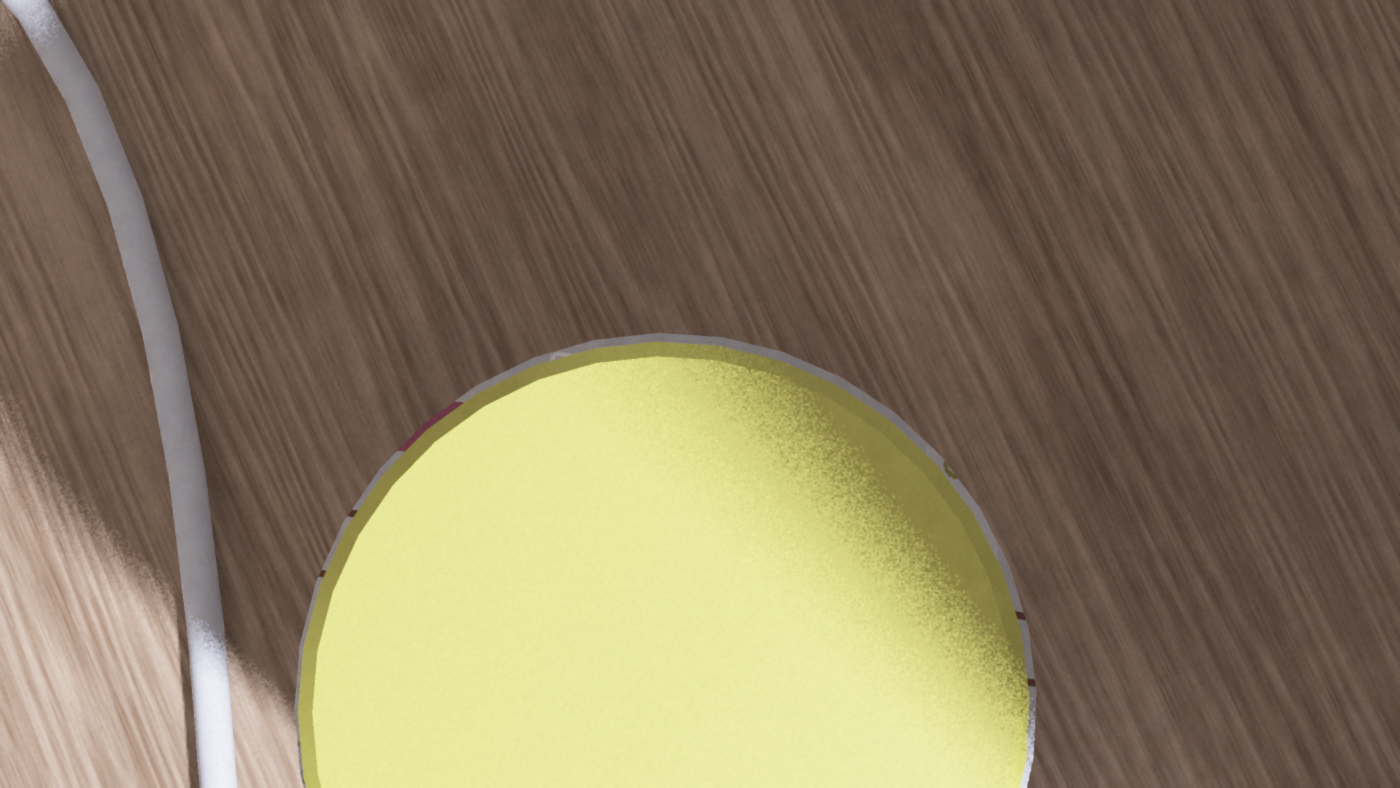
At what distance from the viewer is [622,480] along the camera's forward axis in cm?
25.0

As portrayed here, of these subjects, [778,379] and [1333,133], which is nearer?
[778,379]

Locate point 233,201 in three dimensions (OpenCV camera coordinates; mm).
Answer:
(-79, -33, 375)

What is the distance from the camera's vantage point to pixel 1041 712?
365 millimetres

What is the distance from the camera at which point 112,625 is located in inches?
14.42

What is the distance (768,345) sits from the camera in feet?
1.221

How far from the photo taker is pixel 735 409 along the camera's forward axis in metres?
0.251

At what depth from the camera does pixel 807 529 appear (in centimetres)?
25.0

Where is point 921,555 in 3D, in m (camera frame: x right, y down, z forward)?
(0.025, 0.018, 0.249)

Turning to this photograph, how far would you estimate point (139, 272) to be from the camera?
0.367 m

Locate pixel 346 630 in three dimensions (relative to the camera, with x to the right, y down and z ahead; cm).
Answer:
(-4.0, 2.7, 24.8)

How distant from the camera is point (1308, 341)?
0.373 m

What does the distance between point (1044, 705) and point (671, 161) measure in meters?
0.110

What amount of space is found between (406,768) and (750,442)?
0.053m

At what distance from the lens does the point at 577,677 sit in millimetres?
248

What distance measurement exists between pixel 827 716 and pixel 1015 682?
21mm

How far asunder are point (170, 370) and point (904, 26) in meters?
0.136

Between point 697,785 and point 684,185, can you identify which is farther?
point 684,185

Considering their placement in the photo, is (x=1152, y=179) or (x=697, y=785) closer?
(x=697, y=785)

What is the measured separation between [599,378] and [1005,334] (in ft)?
0.448

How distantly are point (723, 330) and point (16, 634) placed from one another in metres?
0.128
